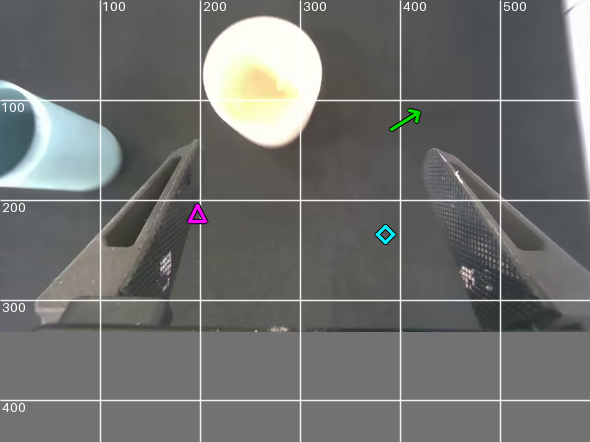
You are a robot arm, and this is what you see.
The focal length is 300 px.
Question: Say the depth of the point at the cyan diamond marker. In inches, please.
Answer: 11.0

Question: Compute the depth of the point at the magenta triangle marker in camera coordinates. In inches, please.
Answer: 11.4

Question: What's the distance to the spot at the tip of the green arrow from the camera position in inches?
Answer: 11.7

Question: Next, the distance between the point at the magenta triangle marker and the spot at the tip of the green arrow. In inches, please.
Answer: 9.4

